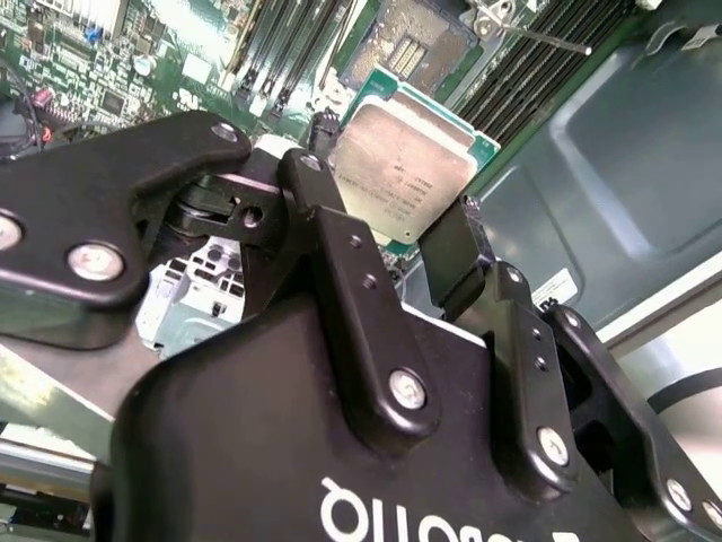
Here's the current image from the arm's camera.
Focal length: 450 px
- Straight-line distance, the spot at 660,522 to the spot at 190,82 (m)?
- Somewhere around 0.275 metres.
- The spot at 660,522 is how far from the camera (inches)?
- Looks like 3.2 inches.
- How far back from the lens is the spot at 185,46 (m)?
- I'd estimate 0.239 metres.
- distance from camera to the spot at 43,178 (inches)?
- That's 2.6 inches.
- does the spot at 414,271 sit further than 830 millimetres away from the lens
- No
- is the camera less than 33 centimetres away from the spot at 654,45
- Yes
